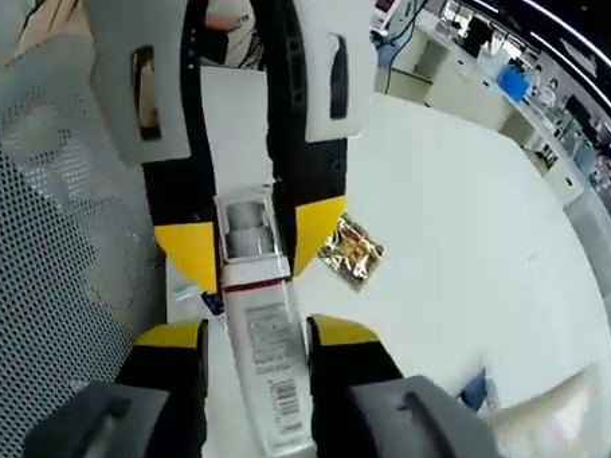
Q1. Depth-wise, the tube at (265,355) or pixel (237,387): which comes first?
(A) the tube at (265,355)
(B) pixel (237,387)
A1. A

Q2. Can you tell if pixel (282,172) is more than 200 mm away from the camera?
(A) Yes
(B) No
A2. B

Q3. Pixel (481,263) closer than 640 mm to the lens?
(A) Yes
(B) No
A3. A

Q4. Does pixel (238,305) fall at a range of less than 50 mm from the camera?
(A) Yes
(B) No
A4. B

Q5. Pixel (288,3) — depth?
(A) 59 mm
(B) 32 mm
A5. A

